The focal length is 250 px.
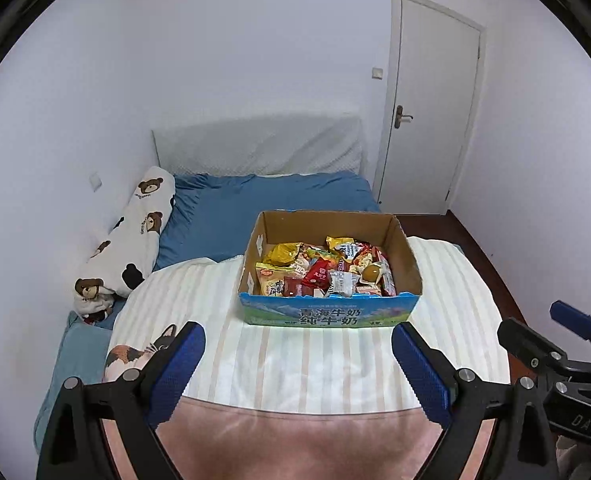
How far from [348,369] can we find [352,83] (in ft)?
5.44

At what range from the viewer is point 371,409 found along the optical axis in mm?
333

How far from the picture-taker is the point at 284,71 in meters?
1.30

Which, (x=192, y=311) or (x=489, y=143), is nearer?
(x=192, y=311)

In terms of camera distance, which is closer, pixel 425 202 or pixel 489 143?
pixel 489 143

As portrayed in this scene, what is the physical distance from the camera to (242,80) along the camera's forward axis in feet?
4.32

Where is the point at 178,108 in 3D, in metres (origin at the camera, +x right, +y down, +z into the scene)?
(-0.803, -0.917, 1.365)

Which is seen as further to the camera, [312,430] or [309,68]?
[309,68]

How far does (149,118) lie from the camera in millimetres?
1362

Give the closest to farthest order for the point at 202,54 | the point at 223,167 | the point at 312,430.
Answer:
the point at 312,430
the point at 202,54
the point at 223,167

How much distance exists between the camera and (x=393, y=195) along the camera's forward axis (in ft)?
6.62

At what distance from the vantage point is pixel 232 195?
1487 millimetres

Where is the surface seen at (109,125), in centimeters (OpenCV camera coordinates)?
(-102.7, -65.1, 94.8)

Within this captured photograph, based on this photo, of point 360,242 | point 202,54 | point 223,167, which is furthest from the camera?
point 223,167

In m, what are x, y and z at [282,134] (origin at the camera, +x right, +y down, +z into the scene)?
(-0.087, -0.713, 1.548)

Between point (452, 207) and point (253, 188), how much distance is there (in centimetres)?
189.5

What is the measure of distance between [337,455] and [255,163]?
1679mm

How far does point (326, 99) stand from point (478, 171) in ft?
4.62

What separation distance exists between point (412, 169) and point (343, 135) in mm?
723

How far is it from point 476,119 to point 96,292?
271.5 cm

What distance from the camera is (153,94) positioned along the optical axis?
125.3 centimetres

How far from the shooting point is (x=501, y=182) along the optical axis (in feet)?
4.45

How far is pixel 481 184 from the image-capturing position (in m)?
1.59
